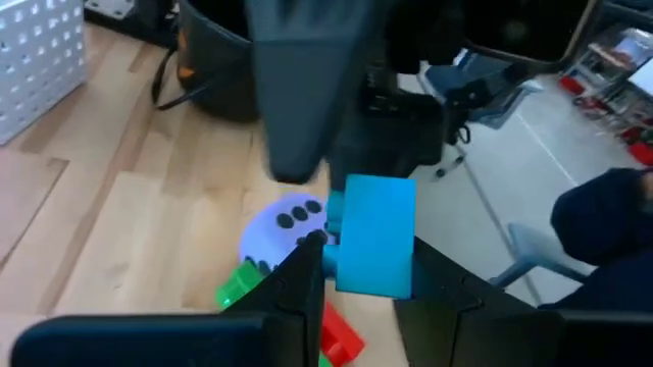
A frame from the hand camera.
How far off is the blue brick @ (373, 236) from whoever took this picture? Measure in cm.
About 8.5 centimeters from the camera.

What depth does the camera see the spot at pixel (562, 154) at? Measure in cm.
Its depth is about 351.5 centimeters.

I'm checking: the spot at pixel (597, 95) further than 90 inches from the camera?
Yes.

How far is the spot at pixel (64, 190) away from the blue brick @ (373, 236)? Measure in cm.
Best guess: 34.7 centimeters.

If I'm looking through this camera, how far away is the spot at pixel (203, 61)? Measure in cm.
Maybe 40.1 centimeters.

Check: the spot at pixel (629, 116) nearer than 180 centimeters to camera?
No.

